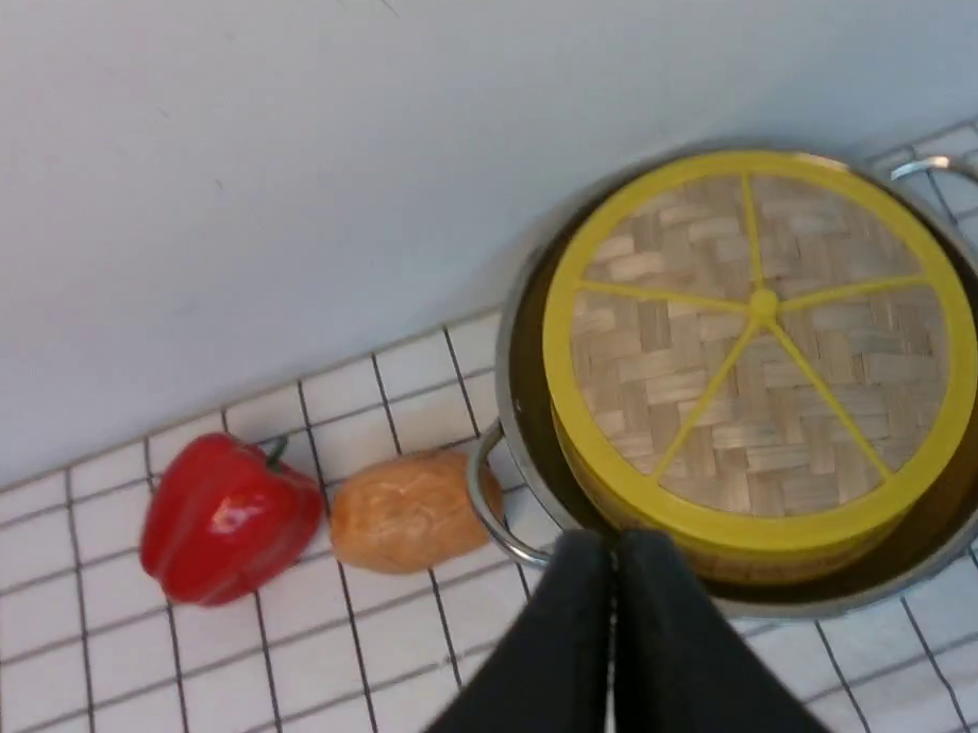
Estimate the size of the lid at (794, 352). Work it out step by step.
Real span ~ 20.8 cm
Endpoints: (543, 352), (975, 352)
Apparent span = 975 - 543 = 432 px
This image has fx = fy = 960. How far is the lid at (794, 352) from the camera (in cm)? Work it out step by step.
Depth = focal length * real span / apparent span = 960 * 20.8 / 432 = 46.2 cm
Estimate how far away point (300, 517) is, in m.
0.513
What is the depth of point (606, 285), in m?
0.486
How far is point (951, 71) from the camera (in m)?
0.552
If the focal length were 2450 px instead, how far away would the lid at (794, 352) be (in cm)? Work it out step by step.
Depth = focal length * real span / apparent span = 2450 * 20.8 / 432 = 118.0 cm
